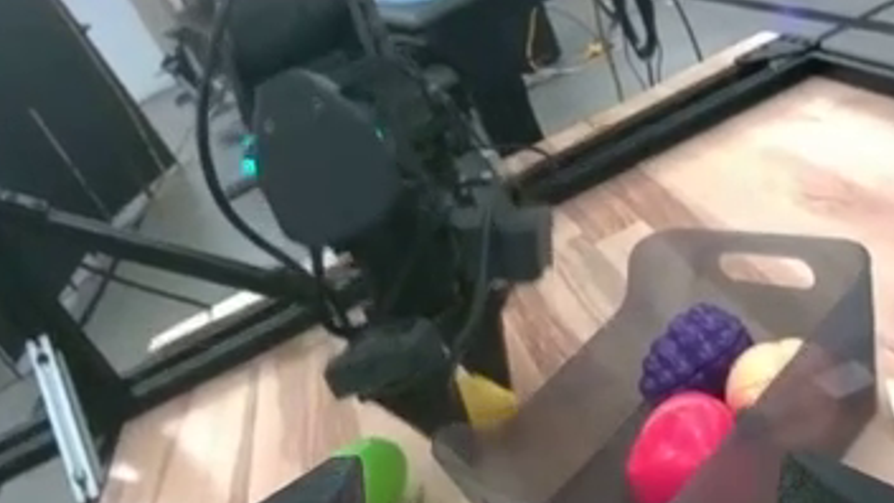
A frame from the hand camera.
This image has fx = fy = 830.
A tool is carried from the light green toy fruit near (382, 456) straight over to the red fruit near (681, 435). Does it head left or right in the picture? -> right
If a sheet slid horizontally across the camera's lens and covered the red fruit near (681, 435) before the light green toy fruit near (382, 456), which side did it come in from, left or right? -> right
